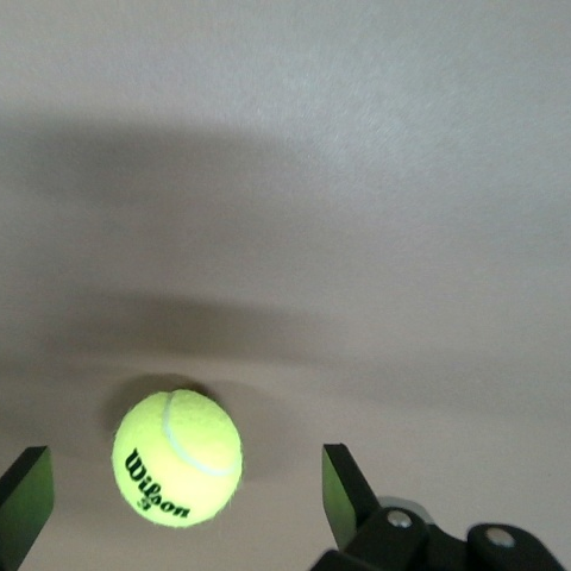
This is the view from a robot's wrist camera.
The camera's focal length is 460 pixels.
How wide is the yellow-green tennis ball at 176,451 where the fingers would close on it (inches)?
2.5 in
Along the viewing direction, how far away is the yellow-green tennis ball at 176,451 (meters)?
0.216 m
